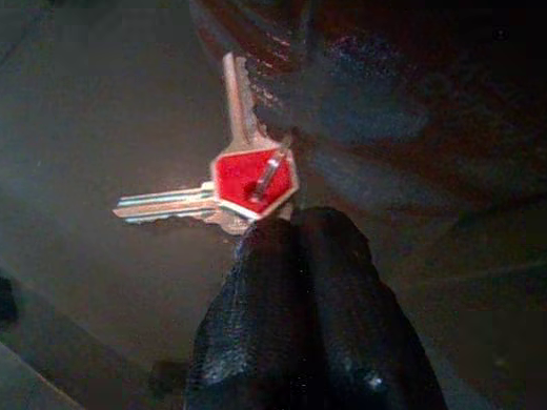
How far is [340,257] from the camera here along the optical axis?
7.4 cm

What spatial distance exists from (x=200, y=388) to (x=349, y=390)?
20mm

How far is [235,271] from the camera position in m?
0.073

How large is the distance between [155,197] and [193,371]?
75 mm

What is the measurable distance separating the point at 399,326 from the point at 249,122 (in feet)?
0.252

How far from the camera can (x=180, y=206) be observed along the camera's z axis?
11.9 cm

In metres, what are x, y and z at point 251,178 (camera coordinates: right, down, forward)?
(-0.006, -0.007, 0.111)

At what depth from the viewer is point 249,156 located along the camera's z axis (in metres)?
0.114

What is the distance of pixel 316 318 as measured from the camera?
0.066 metres

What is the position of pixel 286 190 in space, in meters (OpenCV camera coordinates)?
(0.003, -0.004, 0.113)

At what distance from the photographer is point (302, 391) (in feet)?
0.191

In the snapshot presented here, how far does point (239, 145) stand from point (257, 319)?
0.065 meters

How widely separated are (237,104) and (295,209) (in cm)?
3.8

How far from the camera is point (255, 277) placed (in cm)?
6.8

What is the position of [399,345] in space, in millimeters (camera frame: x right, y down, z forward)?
(17, 19, 60)

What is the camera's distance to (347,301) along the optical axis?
0.212ft

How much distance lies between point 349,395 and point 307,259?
25 mm

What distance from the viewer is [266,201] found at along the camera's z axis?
109 millimetres
